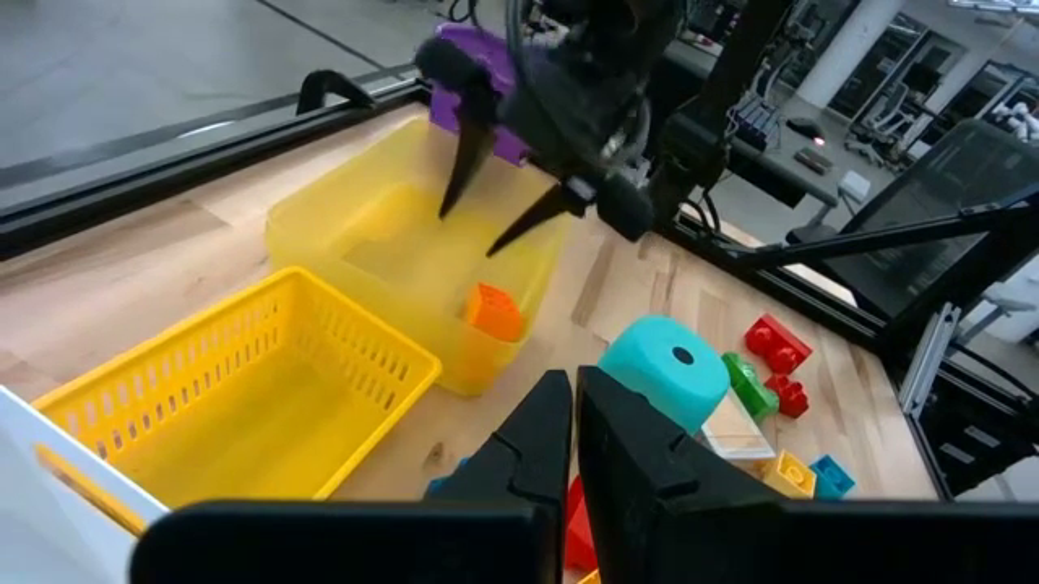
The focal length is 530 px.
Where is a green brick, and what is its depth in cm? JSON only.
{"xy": [758, 398], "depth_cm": 46.8}
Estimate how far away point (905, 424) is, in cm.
60.2
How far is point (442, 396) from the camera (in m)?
0.365
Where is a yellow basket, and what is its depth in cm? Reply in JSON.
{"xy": [247, 406], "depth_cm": 30.3}
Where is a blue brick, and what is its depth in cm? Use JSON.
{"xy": [835, 480], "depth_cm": 43.1}
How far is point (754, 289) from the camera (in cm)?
71.4
